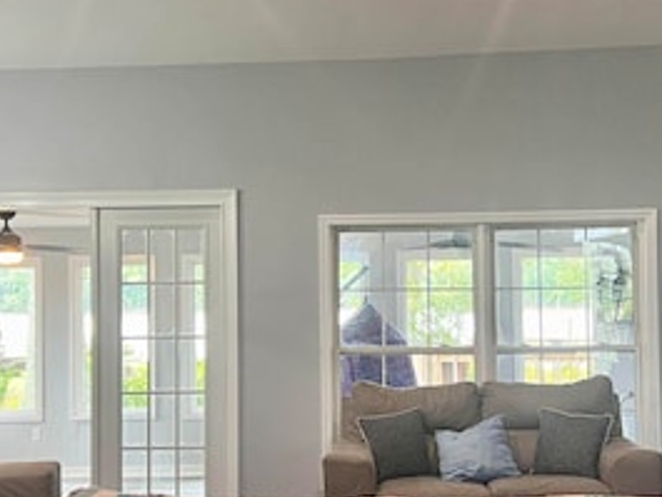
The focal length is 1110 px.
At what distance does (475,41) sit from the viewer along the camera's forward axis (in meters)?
6.11

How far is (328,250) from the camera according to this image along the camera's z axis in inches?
249

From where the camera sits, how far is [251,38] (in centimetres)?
614

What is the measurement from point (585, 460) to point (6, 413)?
506 cm

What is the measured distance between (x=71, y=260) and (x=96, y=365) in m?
2.46

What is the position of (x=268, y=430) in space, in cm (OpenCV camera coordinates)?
(-35, 103, 630)

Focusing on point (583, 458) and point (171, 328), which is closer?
point (583, 458)

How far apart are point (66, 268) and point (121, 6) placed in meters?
3.52

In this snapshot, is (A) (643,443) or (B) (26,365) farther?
(B) (26,365)

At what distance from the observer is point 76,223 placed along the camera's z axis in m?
8.67

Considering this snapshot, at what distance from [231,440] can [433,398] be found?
1213mm

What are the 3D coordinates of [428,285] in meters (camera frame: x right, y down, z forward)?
(0.56, 0.22, 6.41)

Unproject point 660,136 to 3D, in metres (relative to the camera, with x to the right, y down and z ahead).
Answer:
(1.81, -0.62, 6.12)

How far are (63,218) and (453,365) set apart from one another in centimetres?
344

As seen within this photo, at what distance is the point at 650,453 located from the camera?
5300mm

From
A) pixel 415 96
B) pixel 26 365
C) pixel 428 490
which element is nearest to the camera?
pixel 428 490

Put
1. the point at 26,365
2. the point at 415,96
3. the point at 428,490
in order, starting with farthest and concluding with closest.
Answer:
1. the point at 26,365
2. the point at 415,96
3. the point at 428,490

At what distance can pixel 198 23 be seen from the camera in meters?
5.99

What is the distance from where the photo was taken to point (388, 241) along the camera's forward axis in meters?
6.45

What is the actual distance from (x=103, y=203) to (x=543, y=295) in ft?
8.45

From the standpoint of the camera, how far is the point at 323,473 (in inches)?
227

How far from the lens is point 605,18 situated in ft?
19.3

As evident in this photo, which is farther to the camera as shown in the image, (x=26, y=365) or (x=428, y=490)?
(x=26, y=365)
